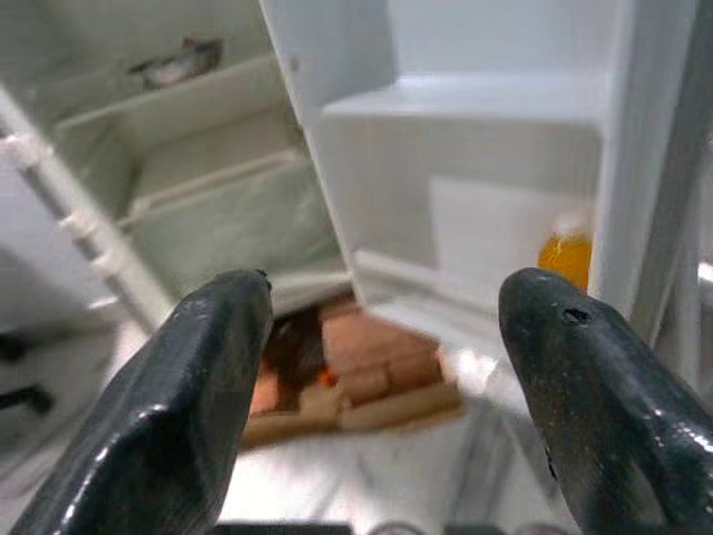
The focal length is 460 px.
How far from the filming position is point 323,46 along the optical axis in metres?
0.49

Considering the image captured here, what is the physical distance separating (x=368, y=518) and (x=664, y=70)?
2.546 feet

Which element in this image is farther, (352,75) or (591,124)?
(352,75)

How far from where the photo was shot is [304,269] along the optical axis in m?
0.92

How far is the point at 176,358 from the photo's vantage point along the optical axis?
63 millimetres

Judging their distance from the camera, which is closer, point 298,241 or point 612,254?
point 612,254

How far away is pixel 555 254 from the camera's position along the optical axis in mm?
457

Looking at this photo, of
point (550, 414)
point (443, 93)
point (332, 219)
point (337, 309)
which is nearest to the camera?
point (550, 414)

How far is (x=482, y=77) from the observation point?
0.43 meters

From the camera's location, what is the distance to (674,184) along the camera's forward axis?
1.202ft

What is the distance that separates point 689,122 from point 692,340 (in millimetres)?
321

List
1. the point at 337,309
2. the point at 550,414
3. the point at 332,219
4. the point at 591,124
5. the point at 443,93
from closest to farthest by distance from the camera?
the point at 550,414 < the point at 591,124 < the point at 443,93 < the point at 332,219 < the point at 337,309

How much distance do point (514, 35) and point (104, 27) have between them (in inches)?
31.10

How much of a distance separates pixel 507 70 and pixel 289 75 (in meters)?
0.22

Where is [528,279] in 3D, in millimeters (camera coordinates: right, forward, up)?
(35, 94, -3)

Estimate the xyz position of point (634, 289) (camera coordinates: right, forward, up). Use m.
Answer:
(0.260, 0.425, -0.023)

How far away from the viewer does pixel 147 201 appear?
2.528 ft

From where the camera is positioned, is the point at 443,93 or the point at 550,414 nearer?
the point at 550,414

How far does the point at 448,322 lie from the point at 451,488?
34.6 centimetres

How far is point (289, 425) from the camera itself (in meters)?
0.91

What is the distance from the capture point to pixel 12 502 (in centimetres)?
96.3

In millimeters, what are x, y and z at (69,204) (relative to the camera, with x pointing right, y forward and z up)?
(-416, 627, 86)

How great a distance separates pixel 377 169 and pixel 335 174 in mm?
62
